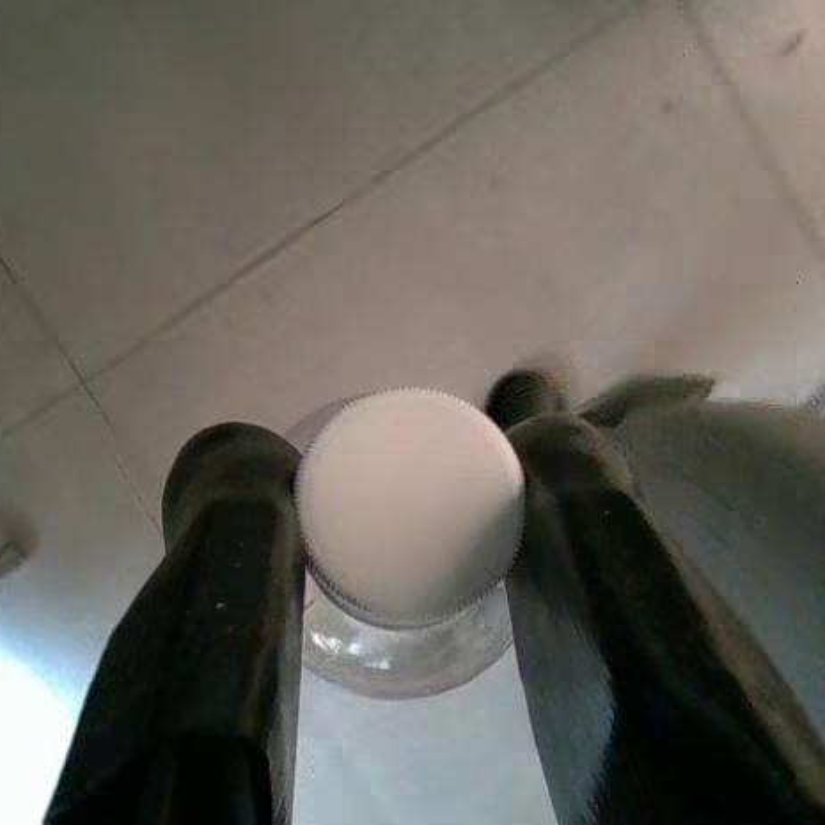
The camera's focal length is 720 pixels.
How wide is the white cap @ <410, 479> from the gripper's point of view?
1.0 inches

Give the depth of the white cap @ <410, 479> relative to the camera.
3.3 inches

